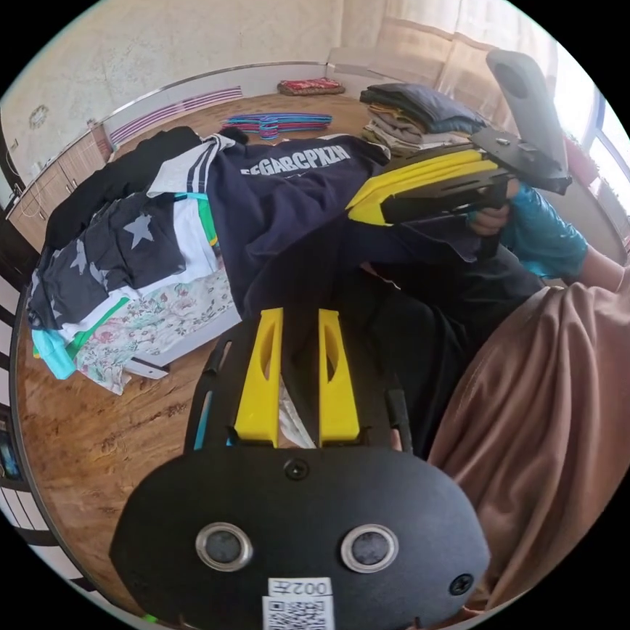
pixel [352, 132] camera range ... 66 cm
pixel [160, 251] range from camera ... 29 cm
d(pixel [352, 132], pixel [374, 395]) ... 101 cm
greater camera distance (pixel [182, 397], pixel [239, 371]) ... pixel [182, 397]
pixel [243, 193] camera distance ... 31 cm
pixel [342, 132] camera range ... 65 cm
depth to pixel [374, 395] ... 7 cm
